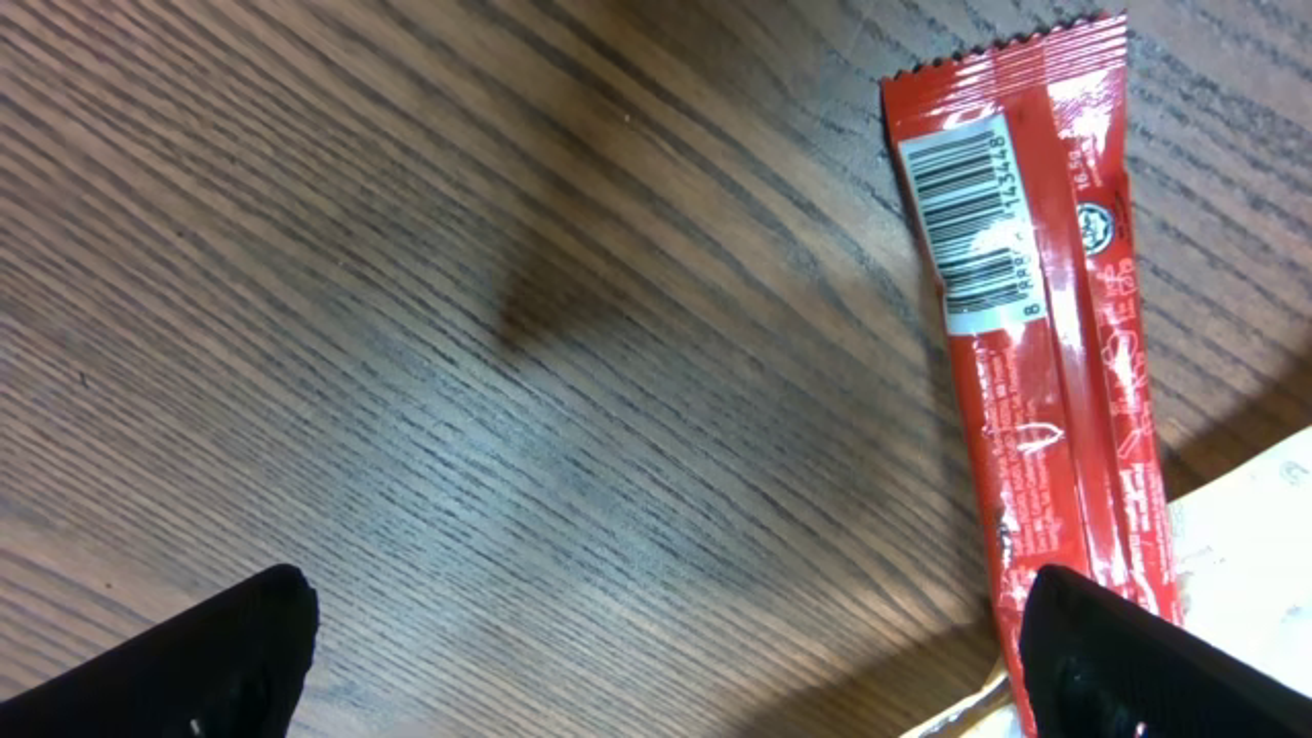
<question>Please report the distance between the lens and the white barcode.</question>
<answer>104 millimetres</answer>
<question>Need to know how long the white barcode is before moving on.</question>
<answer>33 millimetres</answer>
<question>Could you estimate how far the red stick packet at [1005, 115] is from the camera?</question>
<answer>101 millimetres</answer>
